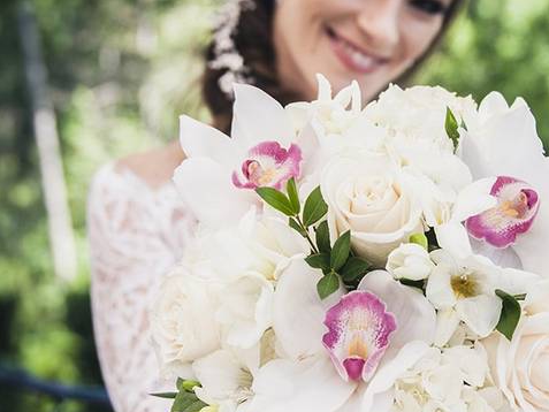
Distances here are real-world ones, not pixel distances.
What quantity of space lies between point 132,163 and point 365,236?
3.83 ft

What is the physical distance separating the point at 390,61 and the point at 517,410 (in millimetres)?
1111

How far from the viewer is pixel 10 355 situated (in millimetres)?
9980

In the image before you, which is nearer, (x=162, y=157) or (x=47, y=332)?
(x=162, y=157)

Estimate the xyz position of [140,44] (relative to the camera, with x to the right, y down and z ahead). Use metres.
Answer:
(-3.14, -3.83, 24.37)

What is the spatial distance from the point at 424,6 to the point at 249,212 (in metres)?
1.05

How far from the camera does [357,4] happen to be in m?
1.89

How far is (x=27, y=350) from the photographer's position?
10423 mm

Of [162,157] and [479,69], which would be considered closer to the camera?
[162,157]

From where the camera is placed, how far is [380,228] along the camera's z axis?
96 cm

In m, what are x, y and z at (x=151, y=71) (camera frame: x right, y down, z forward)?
(-2.74, -3.00, 23.05)

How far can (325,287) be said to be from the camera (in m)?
0.95

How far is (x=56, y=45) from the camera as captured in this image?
31.0 metres

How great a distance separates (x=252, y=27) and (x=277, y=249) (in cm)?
126

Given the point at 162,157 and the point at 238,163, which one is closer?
the point at 238,163

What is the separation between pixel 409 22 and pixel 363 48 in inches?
4.1

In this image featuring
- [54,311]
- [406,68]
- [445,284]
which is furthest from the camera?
[54,311]

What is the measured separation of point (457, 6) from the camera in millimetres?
2184

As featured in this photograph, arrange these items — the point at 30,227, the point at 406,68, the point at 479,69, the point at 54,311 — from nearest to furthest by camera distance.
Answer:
the point at 406,68 → the point at 479,69 → the point at 54,311 → the point at 30,227

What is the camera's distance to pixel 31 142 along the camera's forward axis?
32294 millimetres

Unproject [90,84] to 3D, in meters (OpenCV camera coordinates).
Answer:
(-5.30, -3.51, 29.95)

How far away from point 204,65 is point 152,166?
386mm

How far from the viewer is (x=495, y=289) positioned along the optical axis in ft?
3.09
